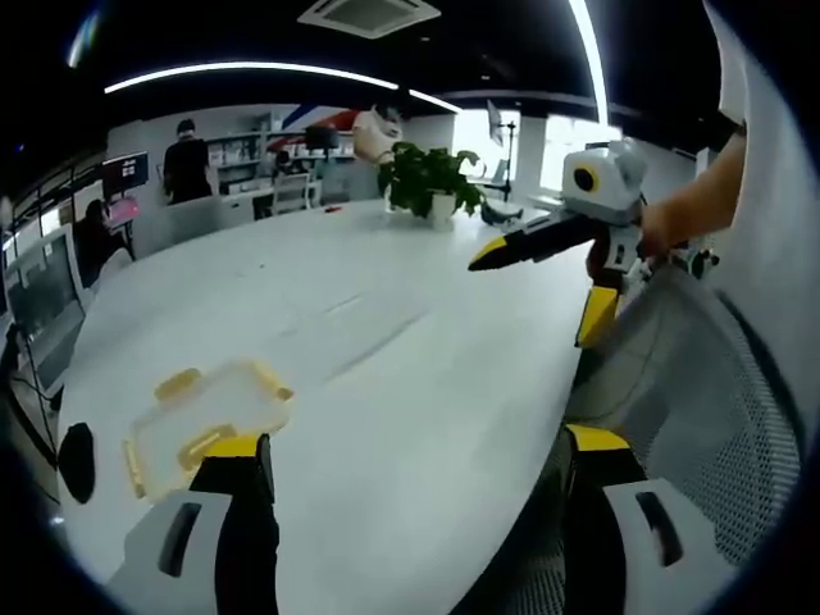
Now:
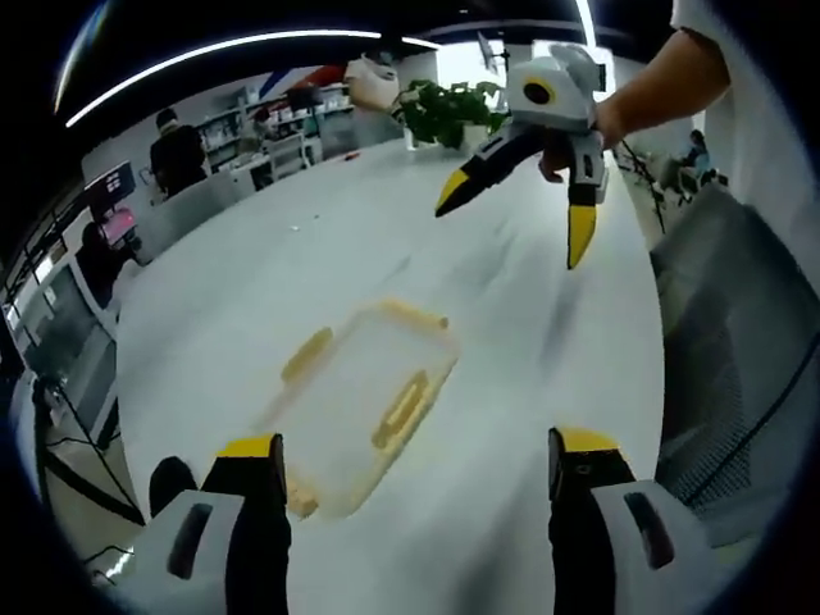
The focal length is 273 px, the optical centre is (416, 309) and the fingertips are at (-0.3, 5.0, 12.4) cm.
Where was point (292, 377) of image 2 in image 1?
[165, 398]
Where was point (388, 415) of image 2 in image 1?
[189, 446]
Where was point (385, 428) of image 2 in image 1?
[185, 454]
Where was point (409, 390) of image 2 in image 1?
[211, 436]
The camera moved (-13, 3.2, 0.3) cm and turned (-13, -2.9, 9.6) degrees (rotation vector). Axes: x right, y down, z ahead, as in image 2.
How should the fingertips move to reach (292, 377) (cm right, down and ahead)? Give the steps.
Same point in image 1: (165, 398)
Lens distortion: too large to triangulate
Estimated depth ≈ 20.2 cm
Right of the camera ≈ -10.2 cm
Down from the camera ≈ 5.6 cm
Offset = (right, down, depth) - fingertips = (-10.2, 5.6, 20.2) - (-0.3, 5.0, 12.4) = (-9.9, 0.6, 7.8) cm
Is that point where the fingertips would close? no
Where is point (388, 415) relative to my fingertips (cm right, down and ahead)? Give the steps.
Same point in image 1: (189, 446)
Lens distortion: too large to triangulate
Estimated depth ≈ 15.8 cm
Right of the camera ≈ -1.7 cm
Down from the camera ≈ 6.6 cm
Offset = (right, down, depth) - fingertips = (-1.7, 6.6, 15.8) - (-0.3, 5.0, 12.4) = (-1.4, 1.6, 3.4) cm
Is that point where the fingertips would close? no
